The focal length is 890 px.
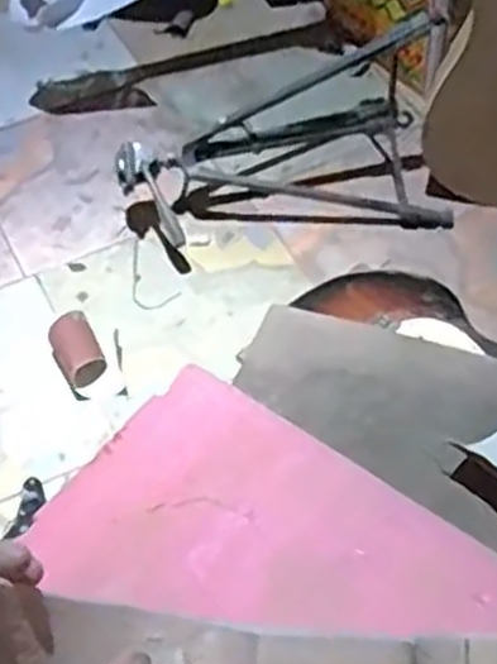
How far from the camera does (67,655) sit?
0.990 ft

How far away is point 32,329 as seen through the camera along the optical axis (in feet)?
4.62

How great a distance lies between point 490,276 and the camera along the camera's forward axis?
56.06 inches

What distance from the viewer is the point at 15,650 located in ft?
0.90

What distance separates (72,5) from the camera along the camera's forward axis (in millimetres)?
1575

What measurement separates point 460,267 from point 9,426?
2.431ft

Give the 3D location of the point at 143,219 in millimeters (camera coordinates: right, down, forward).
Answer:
(-177, -186, 1544)

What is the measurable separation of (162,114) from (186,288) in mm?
444

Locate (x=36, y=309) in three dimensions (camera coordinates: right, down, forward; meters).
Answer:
(-0.339, -0.033, 1.443)

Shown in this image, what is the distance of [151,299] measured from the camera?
1454mm

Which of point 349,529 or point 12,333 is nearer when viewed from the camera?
point 349,529

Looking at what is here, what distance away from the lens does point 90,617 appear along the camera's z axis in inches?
12.41

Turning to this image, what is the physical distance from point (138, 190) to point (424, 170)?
1.599 ft

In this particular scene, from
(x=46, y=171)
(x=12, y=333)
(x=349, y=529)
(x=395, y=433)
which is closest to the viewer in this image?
(x=349, y=529)

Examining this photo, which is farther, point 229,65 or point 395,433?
point 229,65

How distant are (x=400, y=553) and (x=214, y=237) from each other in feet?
3.04

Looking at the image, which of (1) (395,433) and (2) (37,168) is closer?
(1) (395,433)

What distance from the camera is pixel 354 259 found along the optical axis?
1455 millimetres

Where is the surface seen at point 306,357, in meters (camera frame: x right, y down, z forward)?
(0.054, 0.025, 0.837)

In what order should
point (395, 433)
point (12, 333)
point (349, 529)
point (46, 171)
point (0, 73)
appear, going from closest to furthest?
point (349, 529)
point (395, 433)
point (12, 333)
point (46, 171)
point (0, 73)

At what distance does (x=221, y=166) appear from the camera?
1.58 meters

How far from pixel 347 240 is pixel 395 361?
2.235 feet

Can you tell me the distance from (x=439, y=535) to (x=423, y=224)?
893 millimetres
